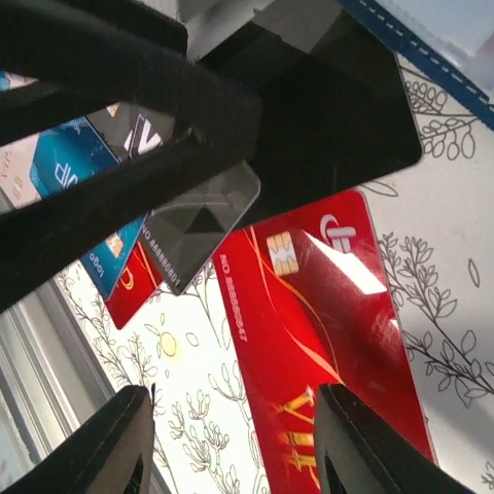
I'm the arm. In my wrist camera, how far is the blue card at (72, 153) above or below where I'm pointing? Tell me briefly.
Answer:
Go 28mm up.
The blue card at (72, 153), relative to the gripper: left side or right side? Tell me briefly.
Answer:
Should be left.
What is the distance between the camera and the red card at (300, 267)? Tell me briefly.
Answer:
I'd estimate 119mm.
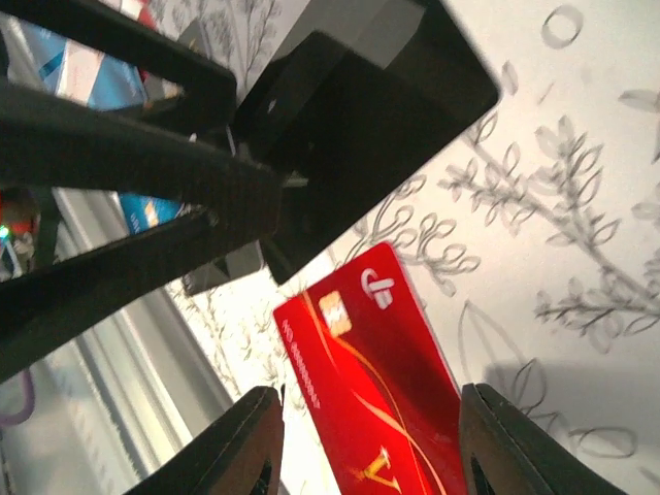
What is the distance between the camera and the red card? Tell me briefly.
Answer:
I'd estimate 113mm.
